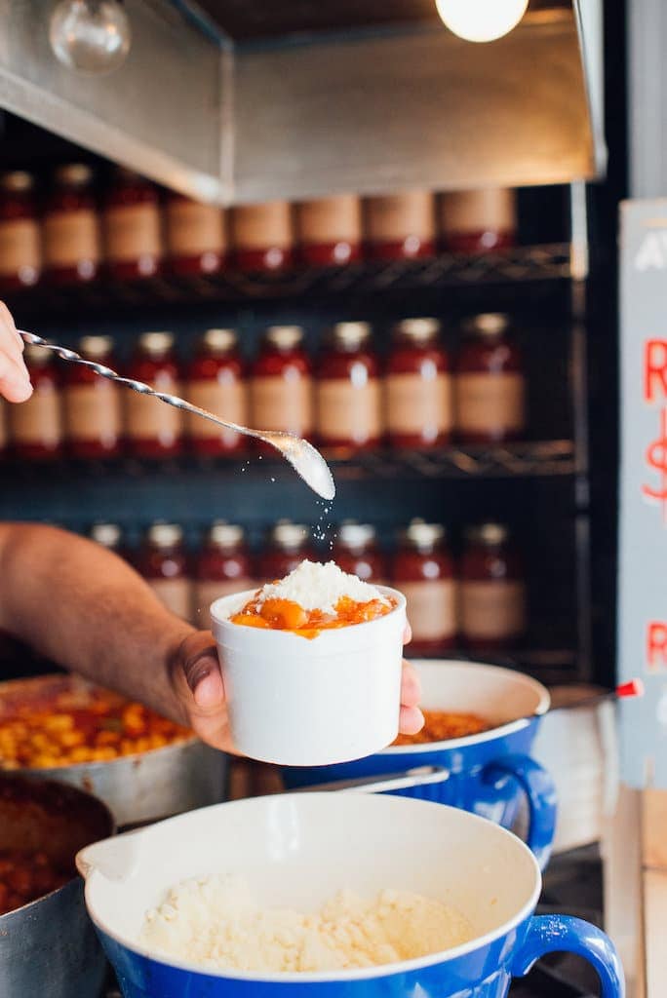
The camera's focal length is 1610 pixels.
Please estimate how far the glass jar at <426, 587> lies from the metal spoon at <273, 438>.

About 88.2 cm.

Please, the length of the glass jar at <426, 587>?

About 15.1 cm.

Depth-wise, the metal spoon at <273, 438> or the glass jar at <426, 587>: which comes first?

The metal spoon.

